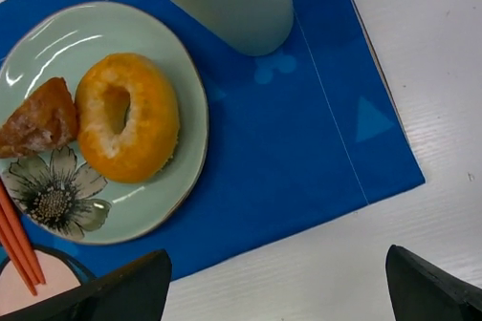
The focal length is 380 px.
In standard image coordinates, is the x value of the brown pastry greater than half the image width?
no

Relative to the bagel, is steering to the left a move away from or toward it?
toward

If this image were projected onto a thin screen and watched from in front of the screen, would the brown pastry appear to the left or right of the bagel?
left

